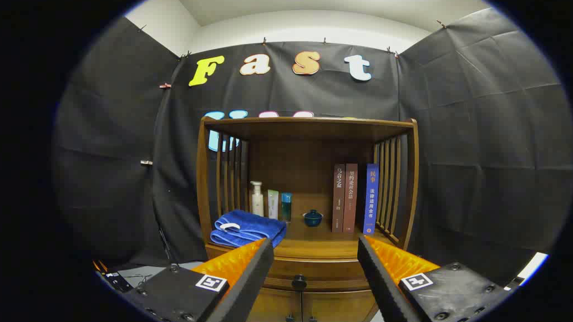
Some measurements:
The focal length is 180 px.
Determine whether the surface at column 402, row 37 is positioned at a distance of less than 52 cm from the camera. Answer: nope
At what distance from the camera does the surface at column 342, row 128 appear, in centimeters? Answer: approx. 45.6 cm
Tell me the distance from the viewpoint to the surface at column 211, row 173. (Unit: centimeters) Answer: approx. 105.3 cm
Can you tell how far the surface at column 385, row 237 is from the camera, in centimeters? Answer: approx. 45.6 cm
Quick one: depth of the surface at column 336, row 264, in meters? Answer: approx. 0.354 m
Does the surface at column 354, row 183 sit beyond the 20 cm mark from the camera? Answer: yep
